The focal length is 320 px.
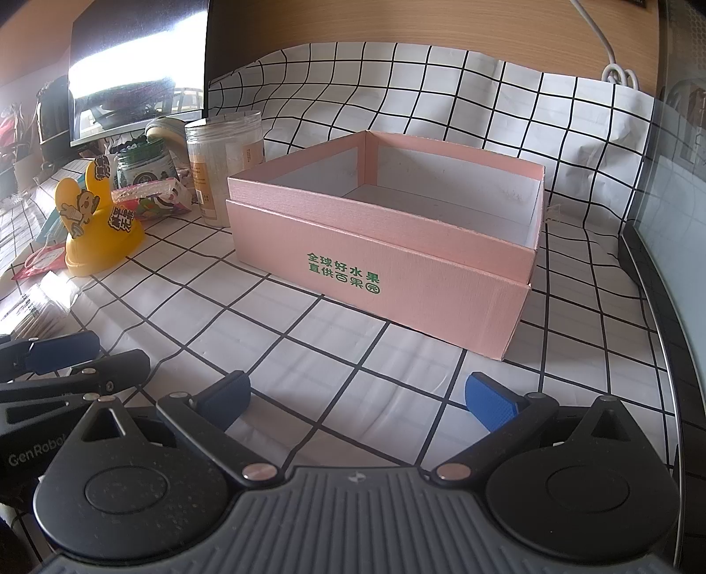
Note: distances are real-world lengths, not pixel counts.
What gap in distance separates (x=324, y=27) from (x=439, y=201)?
12.37 inches

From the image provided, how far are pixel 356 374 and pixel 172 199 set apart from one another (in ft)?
0.858

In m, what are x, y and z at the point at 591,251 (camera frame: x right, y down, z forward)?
(0.237, -0.044, 0.258)

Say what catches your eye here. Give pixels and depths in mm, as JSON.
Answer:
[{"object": "green-labelled jar", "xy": [144, 168], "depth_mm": 306}]

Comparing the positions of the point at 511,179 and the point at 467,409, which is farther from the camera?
the point at 511,179

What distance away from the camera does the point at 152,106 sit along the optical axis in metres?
0.398

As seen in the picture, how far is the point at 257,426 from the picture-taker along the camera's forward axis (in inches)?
5.38

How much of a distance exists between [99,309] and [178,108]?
0.344 metres

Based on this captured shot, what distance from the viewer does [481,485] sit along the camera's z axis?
0.176 feet

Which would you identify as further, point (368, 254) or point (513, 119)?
point (513, 119)

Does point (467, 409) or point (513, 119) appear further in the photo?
point (513, 119)

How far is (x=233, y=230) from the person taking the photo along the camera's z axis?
0.225m

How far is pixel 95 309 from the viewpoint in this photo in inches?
7.71

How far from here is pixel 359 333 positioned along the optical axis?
185 millimetres

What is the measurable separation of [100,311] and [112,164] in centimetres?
25.3

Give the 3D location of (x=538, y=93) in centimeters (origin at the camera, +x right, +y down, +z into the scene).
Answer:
(21.1, -23.0, 27.2)

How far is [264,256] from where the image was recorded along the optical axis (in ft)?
0.727

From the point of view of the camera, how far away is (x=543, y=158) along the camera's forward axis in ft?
0.949
